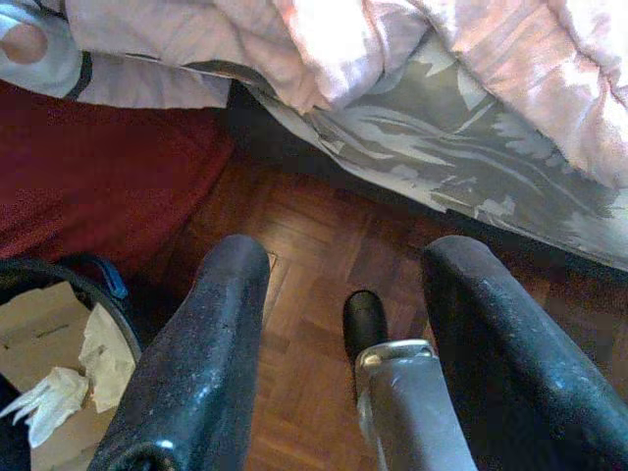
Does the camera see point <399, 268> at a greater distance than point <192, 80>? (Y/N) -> Y
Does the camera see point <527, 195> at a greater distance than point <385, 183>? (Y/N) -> N
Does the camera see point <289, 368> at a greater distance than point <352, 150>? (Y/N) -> Y
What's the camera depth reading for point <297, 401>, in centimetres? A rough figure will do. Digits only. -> 66
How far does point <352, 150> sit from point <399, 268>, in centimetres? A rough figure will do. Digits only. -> 30
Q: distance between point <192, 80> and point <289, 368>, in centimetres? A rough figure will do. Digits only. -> 48
